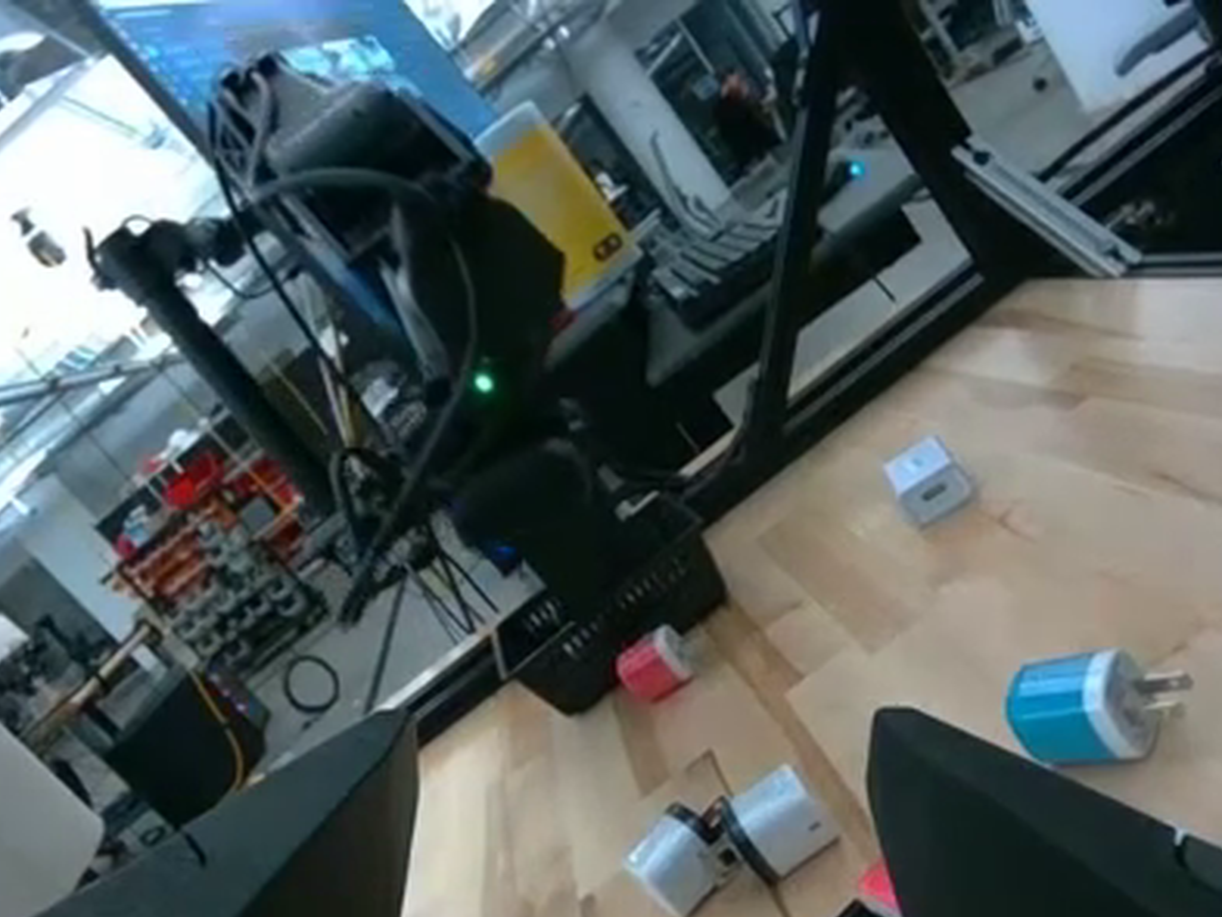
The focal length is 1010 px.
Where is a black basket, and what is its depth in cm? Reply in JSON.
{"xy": [558, 651], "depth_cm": 61.8}
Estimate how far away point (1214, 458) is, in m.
0.409
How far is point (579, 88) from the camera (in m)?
3.931
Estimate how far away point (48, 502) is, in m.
3.940
